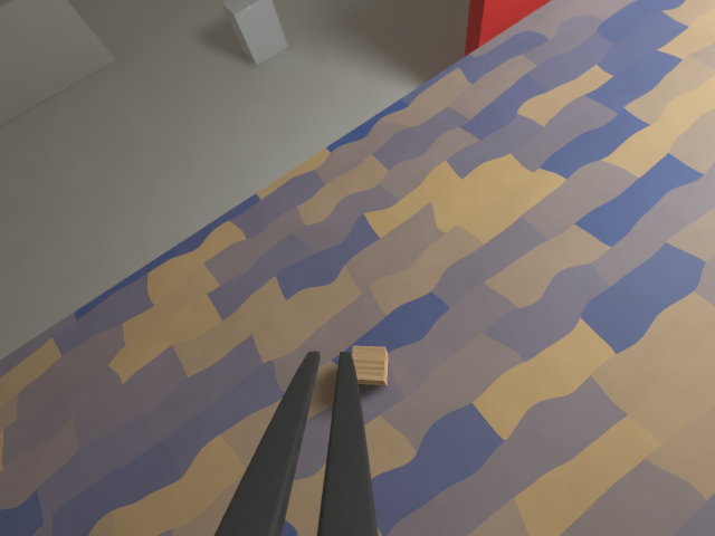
Input: how much sideways and how much vertical for the gripper to target the block near x=371, y=364
Output: right by 2.0 cm / down by 4.9 cm
Input: In the gripper frame, what is the left/right and up/down move toward the surface at x=648, y=461?
Output: right by 18.4 cm / down by 8.9 cm
Input: Please report the left/right offset of the surface at x=694, y=246 from the gripper.
Output: right by 25.5 cm
Input: Quick one: gripper-relative move to the surface at x=2, y=429, all three components?
Output: left by 27.8 cm / down by 12.6 cm / forward by 10.8 cm
Input: Forward distance along the tool axis, fingertips to the block near x=371, y=364?
Output: 7.9 cm
Input: I need the approach-axis distance from the fingertips to the surface at x=648, y=461.
Output: 4.0 cm
Input: Depth reading at the surface at x=694, y=246?
Output: 26.3 cm
